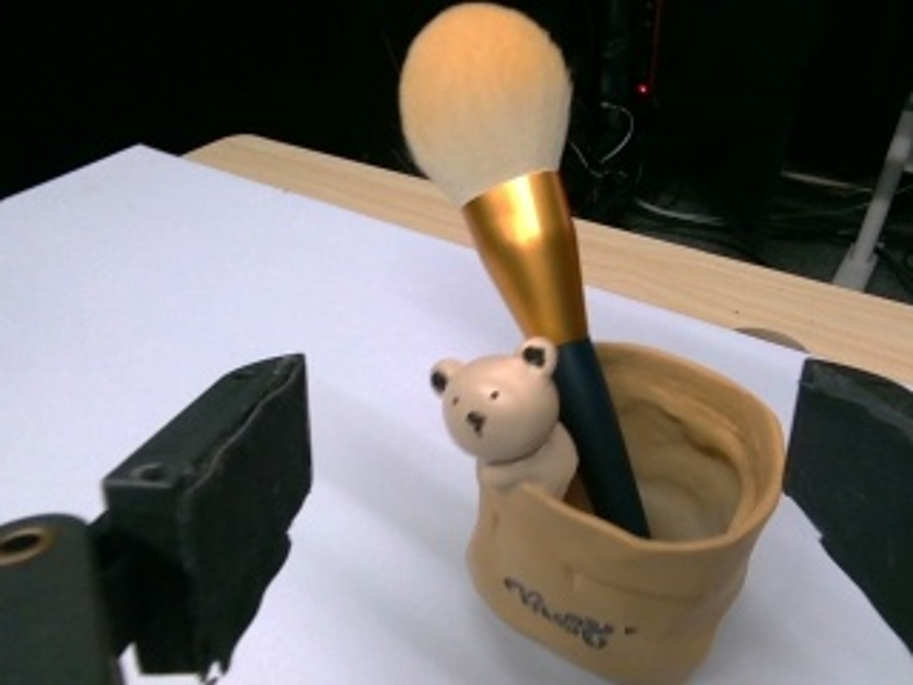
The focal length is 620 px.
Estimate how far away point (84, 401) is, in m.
0.30
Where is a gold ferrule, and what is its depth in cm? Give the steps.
Location: (520, 218)
Edge pixels: (507, 184), (560, 344)
Span in the image = sqrt((560 - 507)^2 + (344 - 184)^2) = 169 px
Actual span: about 4.6 cm
Distance = focal length * actual span / span in the image = 620 * 4.6 / 169 = 16.9 cm
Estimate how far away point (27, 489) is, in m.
0.26
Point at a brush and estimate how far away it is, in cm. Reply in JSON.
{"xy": [486, 87], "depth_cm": 15.9}
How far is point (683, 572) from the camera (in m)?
0.14
